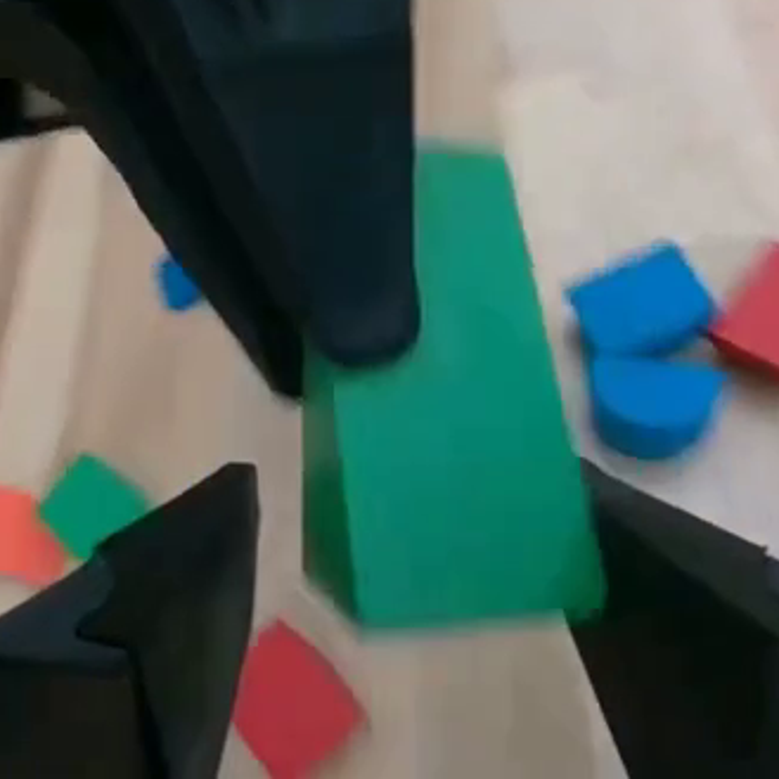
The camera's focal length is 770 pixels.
- To set a block down between the red block @ (299, 711) and the long green block @ (446, 517) in the image, which side of the red block @ (299, 711) should it go on, left or right? Format: JSON
- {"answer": "right"}
- If this camera image were flipped horizontally twice, which side of the long green block @ (446, 517) would the blue block @ (642, 304) be on: left or right? Format: JSON
- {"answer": "right"}
- Which way, left or right, would the blue block @ (642, 304) travel in the picture if someone kicked it straight away from the red block @ (299, 711)? Format: JSON
- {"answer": "right"}
- With image rows numbered from the top starting at zero, is the row number of the long green block @ (446, 517) larger than that of the red block @ (299, 711)? Format: JSON
- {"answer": "no"}
